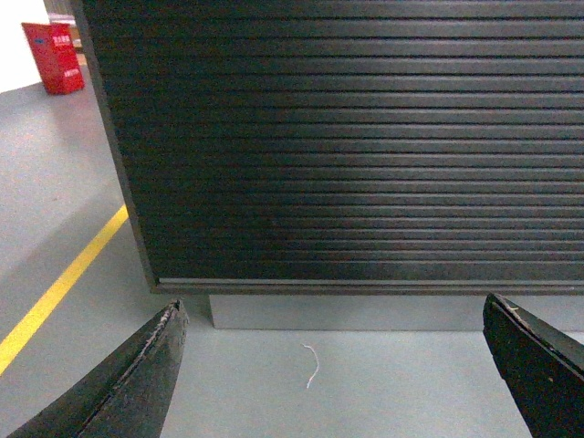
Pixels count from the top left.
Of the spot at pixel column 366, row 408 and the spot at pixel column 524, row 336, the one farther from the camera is the spot at pixel column 366, row 408.
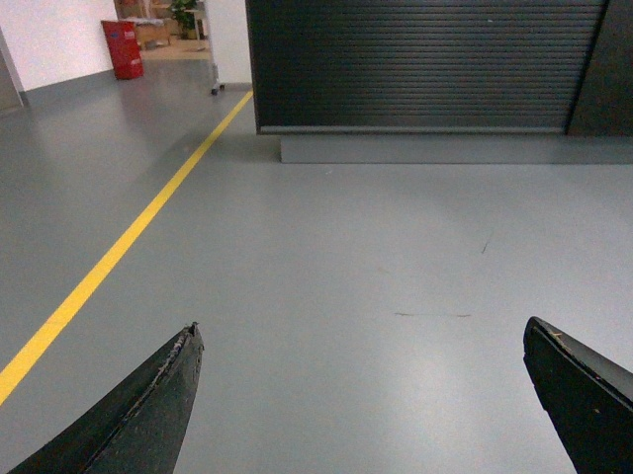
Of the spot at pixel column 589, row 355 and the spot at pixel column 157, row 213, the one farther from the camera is the spot at pixel column 157, row 213.
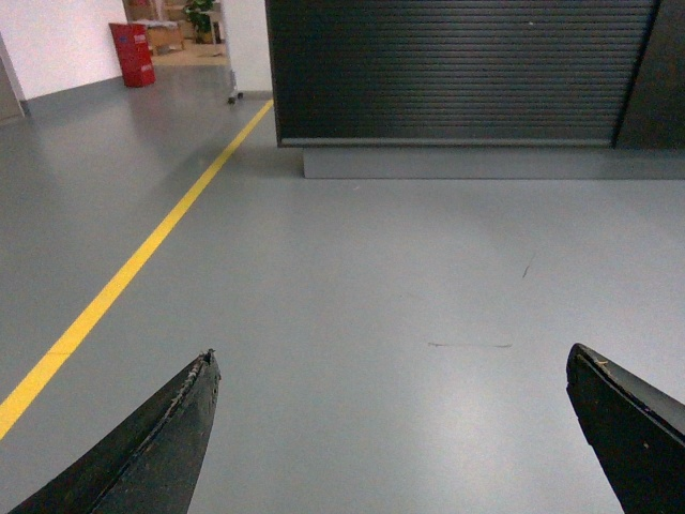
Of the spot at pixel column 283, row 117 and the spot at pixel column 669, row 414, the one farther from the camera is the spot at pixel column 283, row 117.
